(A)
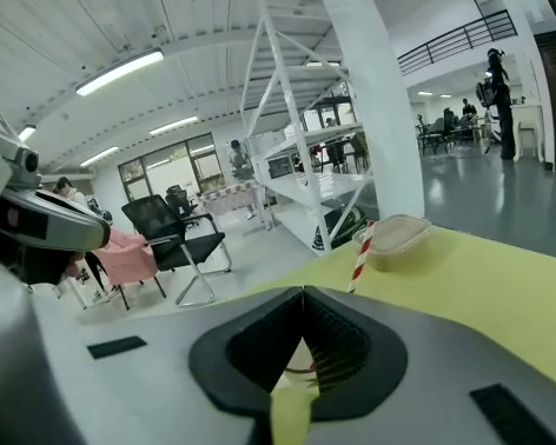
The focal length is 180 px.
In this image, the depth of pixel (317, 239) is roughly 1.4 metres.
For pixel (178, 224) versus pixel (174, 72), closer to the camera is pixel (178, 224).
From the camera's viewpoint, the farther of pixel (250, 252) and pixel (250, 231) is pixel (250, 231).
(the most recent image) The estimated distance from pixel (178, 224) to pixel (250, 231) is 1.3 metres.
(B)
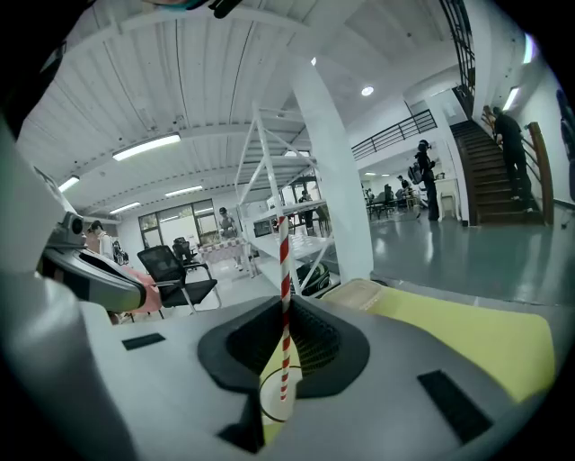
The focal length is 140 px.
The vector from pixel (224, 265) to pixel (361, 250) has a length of 3.7 metres.
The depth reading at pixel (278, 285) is 1.7 metres.
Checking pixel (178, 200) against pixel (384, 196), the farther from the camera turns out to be pixel (178, 200).
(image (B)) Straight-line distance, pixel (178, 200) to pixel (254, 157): 4.3 metres.
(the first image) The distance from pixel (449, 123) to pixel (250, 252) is 5.7 metres.
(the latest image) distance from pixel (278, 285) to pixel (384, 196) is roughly 4.0 metres
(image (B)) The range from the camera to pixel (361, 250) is 1.1 metres.
